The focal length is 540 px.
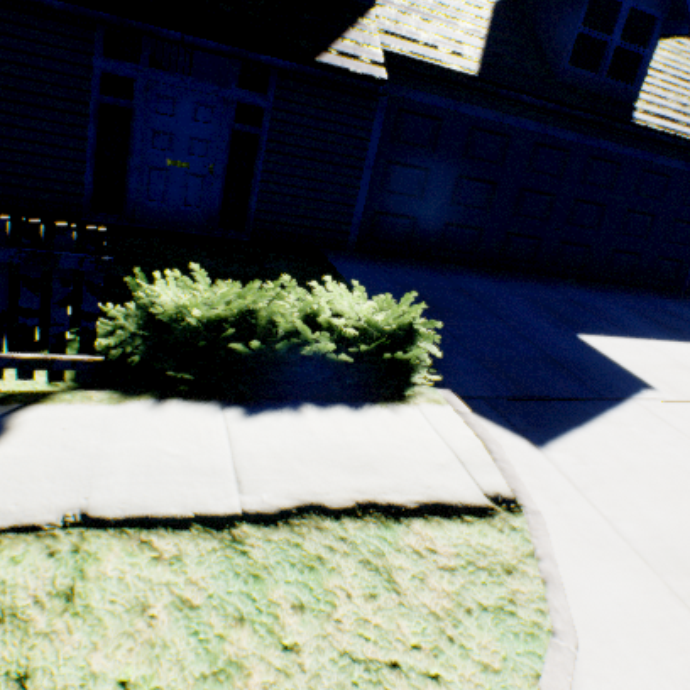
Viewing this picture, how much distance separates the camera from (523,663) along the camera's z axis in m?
2.88

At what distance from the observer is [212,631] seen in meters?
2.73

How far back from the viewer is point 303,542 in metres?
3.31

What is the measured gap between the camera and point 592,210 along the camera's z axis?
36.1ft

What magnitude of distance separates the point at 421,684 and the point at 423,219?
8.36 metres

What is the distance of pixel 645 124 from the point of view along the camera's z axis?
1008 centimetres

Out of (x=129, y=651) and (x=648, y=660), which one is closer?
(x=129, y=651)

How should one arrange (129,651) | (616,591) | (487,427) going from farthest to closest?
(487,427) → (616,591) → (129,651)

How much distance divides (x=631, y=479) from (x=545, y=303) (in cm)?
523

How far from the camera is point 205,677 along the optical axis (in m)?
2.54

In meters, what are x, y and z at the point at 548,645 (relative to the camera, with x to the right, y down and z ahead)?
(1.08, 1.55, 3.00)

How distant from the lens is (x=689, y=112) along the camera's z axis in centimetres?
1108

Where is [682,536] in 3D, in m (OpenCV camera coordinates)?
(2.54, 1.41, 4.12)

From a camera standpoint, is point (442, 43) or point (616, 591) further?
point (442, 43)

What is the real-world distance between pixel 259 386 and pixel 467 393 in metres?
2.19

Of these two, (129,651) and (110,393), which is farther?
(110,393)

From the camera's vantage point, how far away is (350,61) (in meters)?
7.22

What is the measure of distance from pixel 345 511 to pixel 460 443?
1385 millimetres

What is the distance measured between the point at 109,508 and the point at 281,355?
183cm

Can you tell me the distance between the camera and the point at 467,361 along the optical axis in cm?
640

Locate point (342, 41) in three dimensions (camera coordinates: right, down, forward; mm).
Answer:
(-32, -4398, 7349)

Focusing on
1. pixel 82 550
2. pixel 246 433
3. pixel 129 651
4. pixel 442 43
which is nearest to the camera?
pixel 129 651

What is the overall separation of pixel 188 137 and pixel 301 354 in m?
5.17
